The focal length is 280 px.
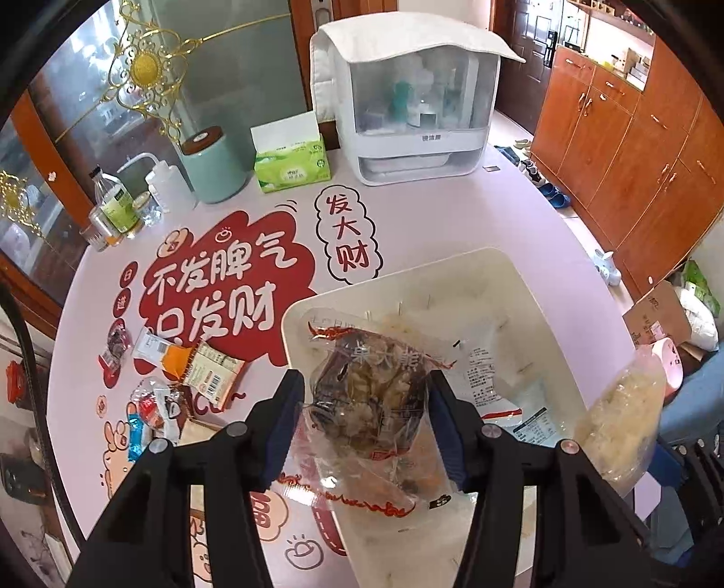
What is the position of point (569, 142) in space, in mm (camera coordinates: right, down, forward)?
(1382, -1080, 1198)

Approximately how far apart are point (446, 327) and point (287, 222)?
11.58 inches

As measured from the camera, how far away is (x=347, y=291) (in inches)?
10.26

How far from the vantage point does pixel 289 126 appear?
1.374 ft

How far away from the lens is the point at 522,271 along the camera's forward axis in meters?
0.36

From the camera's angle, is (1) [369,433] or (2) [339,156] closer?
(1) [369,433]

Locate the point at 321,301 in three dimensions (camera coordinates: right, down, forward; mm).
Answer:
(-36, -5, 259)

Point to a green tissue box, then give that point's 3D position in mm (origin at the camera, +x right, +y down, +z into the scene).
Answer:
(292, 158), at (-117, -256, 424)

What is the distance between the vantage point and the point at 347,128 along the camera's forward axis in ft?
1.17

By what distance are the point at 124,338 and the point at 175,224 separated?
25.3cm

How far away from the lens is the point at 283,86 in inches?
16.13

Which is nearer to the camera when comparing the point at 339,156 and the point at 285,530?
the point at 285,530

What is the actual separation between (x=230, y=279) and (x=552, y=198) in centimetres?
194.9

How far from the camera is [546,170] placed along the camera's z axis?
1.52m

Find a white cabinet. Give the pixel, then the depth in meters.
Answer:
[416,99], 0.328 meters

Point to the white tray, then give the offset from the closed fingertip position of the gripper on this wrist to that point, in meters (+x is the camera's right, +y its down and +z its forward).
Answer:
(521, 289), offset (0.169, -0.052, 0.126)

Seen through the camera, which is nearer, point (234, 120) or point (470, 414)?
point (470, 414)

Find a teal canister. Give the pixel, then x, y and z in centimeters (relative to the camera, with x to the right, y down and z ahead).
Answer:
(213, 167), at (-26.6, -25.2, 40.8)

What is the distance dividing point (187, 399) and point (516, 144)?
8.538 ft

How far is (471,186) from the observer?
17.70 inches

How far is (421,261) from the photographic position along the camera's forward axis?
1.232 ft
